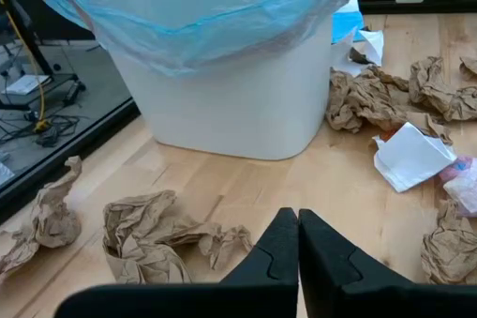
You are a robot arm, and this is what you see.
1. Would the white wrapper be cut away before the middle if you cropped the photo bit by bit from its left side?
no
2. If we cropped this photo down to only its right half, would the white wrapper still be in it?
yes
